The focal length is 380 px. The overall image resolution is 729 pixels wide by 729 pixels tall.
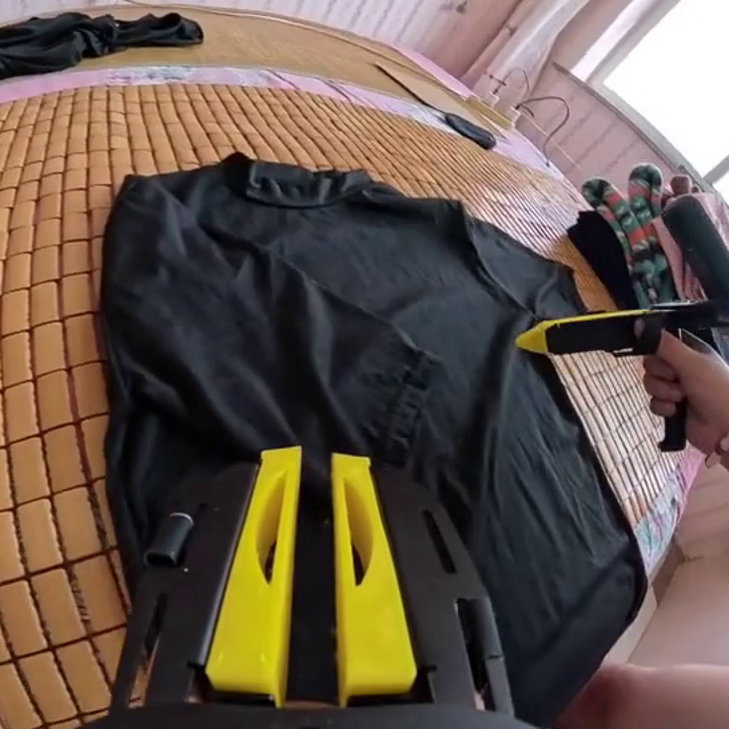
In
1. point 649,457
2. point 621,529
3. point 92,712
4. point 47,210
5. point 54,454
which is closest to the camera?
point 92,712

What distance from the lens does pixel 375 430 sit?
29.4 centimetres

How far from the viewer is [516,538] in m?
0.309

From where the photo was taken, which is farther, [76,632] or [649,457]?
[649,457]

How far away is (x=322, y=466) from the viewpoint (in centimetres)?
25.4

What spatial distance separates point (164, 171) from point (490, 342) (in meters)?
0.426

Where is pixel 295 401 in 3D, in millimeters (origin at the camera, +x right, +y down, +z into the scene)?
(-51, 27, 276)

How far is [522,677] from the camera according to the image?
24.3cm

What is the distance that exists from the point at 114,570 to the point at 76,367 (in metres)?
0.147

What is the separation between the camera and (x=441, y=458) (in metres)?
0.314

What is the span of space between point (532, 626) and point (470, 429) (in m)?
0.197

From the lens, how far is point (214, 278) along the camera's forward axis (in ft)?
1.044

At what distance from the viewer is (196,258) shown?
32.2 centimetres

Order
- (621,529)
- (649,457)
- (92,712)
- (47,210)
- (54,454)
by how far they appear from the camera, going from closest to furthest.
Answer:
1. (92,712)
2. (54,454)
3. (47,210)
4. (621,529)
5. (649,457)

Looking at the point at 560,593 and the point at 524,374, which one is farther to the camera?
the point at 524,374

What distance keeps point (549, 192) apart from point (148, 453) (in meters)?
1.261

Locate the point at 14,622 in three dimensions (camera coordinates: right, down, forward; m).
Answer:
(-0.202, 0.136, 0.118)

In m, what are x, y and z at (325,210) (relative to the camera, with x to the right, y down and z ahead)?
(-0.044, -0.189, 0.446)

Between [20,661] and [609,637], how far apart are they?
0.565 meters

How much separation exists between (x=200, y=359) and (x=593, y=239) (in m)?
0.938

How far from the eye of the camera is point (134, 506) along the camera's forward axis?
0.187 meters

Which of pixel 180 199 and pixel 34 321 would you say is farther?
pixel 180 199

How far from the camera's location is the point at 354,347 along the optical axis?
0.327m
